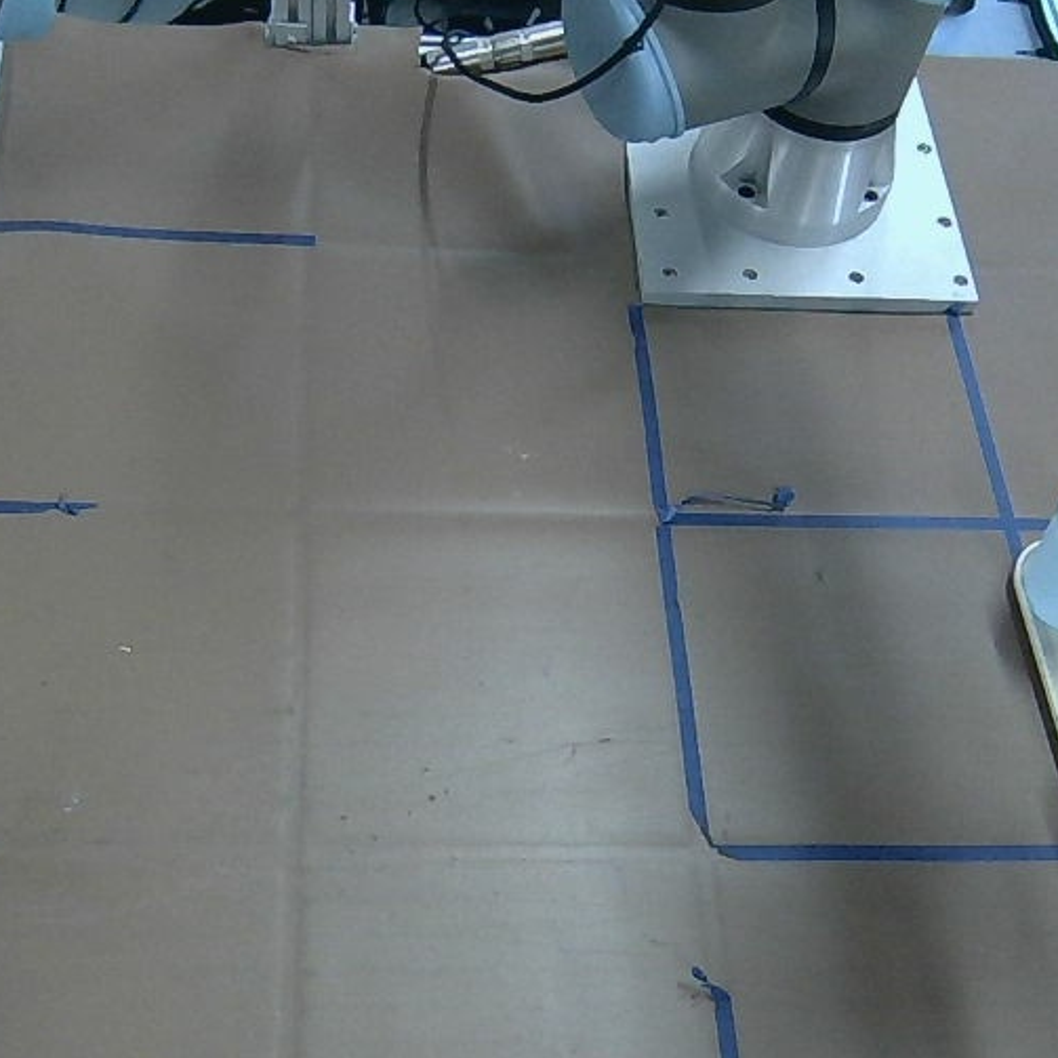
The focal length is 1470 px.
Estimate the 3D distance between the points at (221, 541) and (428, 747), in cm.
19.6
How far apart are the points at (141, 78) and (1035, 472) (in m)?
0.743
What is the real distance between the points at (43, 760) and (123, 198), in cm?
46.1
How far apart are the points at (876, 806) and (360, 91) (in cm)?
67.9
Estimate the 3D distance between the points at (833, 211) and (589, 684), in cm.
43.0
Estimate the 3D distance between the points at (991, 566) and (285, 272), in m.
0.539
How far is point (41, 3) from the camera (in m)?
0.948
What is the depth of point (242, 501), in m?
0.977
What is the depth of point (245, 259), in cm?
108.3
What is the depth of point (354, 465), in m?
0.989
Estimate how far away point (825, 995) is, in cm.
82.8
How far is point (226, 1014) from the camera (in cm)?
80.4
